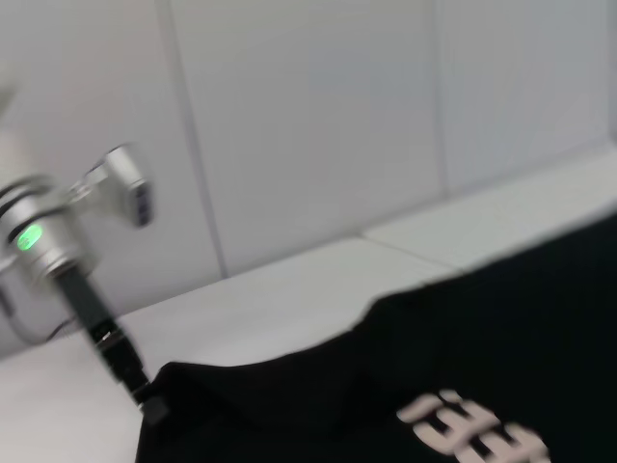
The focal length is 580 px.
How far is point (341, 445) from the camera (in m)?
0.421
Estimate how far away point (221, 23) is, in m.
0.768
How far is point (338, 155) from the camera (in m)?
0.886
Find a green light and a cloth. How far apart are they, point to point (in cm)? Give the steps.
Green light: at (26, 240), depth ≈ 47.4 cm
Cloth: at (483, 366), depth ≈ 47.5 cm
Difference in the image plane ≈ 38.2 cm
Depth difference = 47.5 − 47.4 = 0.1 cm
Distance = √(difference in the image plane² + depth difference²) = √(38.2² + 0.1²) = 38.2 cm
